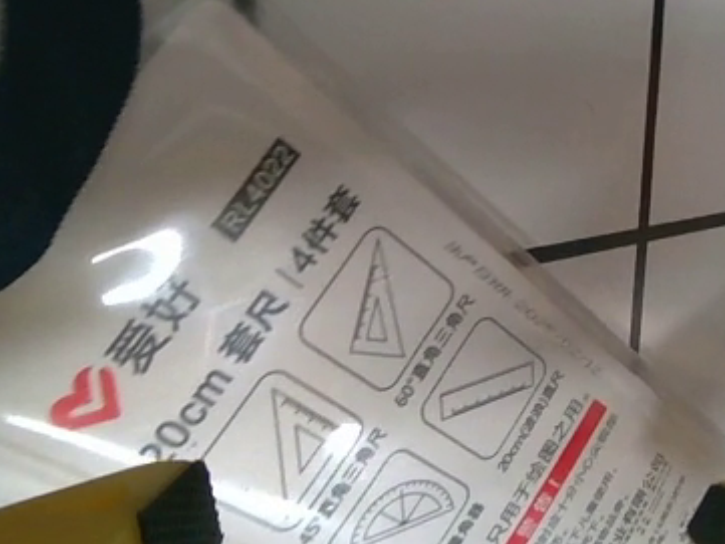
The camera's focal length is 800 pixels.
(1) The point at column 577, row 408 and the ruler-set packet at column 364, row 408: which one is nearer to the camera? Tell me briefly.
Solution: the ruler-set packet at column 364, row 408
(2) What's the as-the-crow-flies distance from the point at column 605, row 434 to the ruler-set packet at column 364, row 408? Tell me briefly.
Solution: Best guess: 0.071 meters.
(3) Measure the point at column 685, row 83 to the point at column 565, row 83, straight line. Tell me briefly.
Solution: Straight line: 0.040 meters.
